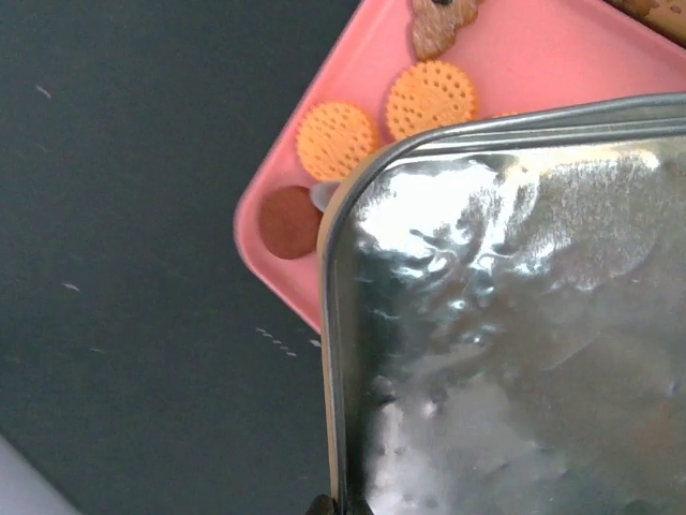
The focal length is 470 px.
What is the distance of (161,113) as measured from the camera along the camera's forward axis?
326mm

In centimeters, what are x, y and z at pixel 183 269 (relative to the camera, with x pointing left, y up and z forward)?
(11.5, -0.9, 33.7)

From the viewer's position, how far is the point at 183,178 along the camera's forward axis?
32.6 cm

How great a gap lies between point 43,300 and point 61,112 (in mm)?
163

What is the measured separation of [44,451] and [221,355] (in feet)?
0.810

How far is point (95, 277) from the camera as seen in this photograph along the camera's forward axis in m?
0.374

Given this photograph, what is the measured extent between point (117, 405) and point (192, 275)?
5.71 inches

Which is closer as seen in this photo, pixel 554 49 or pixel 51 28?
pixel 554 49

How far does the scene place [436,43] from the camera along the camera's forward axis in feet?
0.785

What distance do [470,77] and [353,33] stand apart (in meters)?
0.069

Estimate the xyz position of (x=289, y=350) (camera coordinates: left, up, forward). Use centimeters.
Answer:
(3.5, -6.2, 31.0)

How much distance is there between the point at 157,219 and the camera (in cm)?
34.0

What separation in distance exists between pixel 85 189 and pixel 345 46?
240 millimetres

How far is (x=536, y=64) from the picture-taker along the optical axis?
229mm

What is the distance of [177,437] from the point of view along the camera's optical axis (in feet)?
1.188

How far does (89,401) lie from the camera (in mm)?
398

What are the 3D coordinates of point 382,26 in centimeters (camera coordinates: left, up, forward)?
(-2.1, 12.6, 25.5)

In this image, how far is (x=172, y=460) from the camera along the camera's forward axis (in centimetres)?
36.9

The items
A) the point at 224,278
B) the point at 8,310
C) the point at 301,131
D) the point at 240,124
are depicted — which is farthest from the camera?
the point at 8,310

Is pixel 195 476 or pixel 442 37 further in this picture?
pixel 195 476

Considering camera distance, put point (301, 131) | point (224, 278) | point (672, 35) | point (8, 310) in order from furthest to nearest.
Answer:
point (8, 310), point (224, 278), point (301, 131), point (672, 35)

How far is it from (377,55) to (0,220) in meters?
0.370
